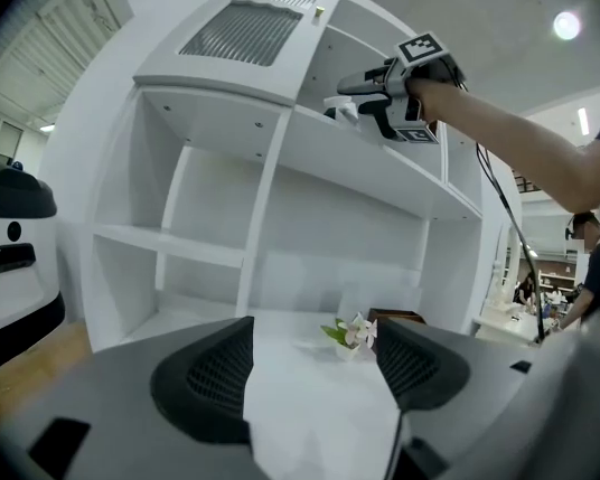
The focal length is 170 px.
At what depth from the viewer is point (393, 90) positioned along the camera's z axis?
0.551 ft

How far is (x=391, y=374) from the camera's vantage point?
65 mm

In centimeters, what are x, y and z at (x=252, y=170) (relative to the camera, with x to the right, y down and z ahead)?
(-15.2, -21.8, 50.4)

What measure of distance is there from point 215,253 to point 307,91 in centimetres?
59.6

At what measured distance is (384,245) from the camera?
609 mm

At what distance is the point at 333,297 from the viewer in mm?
577

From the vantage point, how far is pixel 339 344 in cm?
40.0

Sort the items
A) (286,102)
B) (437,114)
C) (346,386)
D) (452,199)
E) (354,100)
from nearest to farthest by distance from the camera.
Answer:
(437,114), (286,102), (346,386), (452,199), (354,100)

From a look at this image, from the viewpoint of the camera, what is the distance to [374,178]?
409mm

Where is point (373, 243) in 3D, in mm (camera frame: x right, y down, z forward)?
(275, 13, 599)

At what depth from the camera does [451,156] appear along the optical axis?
1.701 feet

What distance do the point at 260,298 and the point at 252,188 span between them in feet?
1.147

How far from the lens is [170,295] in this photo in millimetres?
410

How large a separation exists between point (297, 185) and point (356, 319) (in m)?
0.437

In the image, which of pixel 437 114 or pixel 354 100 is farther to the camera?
pixel 354 100

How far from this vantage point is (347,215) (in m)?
0.576

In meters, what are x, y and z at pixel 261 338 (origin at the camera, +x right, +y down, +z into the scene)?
(-0.113, 0.279, 0.439)

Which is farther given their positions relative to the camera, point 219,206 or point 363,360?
point 219,206

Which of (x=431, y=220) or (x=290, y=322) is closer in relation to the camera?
(x=290, y=322)

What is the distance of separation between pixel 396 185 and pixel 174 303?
70.8 centimetres

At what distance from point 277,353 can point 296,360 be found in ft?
0.174

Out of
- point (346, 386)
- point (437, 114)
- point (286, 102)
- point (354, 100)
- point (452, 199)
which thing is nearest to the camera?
point (437, 114)

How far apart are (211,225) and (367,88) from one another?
512 mm
